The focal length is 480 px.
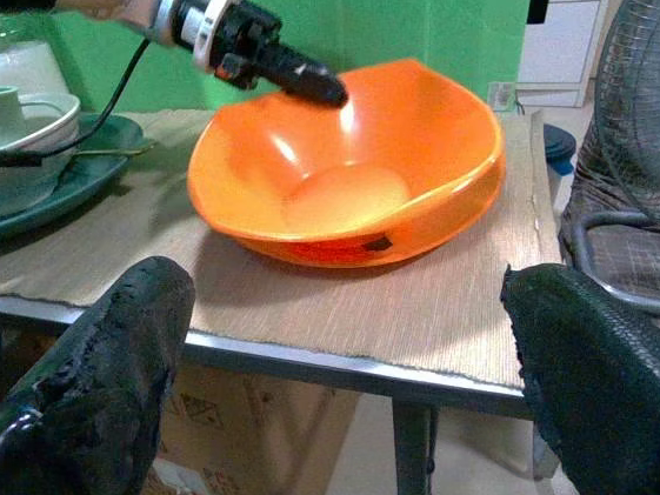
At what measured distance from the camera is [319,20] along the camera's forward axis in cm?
47.7

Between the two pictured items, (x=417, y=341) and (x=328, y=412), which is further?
(x=328, y=412)

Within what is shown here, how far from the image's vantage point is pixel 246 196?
341mm

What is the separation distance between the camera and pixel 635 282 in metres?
0.66

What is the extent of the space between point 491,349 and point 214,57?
27.6cm

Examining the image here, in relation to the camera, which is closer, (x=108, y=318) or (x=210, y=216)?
(x=108, y=318)

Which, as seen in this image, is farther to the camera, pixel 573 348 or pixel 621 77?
pixel 621 77

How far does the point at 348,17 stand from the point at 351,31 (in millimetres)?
13

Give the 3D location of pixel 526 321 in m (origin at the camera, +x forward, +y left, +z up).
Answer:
(0.088, -0.036, -0.014)

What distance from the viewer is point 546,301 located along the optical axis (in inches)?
3.27

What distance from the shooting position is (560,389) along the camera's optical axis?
3.10 inches

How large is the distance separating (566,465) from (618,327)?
2.5cm

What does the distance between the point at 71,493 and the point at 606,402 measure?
7.4cm

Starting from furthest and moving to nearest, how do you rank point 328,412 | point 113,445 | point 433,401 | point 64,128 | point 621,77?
point 328,412
point 621,77
point 64,128
point 433,401
point 113,445

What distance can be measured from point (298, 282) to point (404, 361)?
8.7 cm

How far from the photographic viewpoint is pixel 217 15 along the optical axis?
13.08 inches

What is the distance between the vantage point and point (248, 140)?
1.219ft

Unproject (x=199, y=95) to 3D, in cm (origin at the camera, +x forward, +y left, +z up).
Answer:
(56.6, 15.8, 18.2)

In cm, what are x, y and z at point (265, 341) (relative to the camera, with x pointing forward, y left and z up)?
(25.5, 3.5, -5.1)

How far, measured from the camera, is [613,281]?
0.66m

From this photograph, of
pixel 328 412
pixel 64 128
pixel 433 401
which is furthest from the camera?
pixel 328 412

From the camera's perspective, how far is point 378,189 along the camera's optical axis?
14.03 inches

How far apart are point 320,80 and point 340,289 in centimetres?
17.2
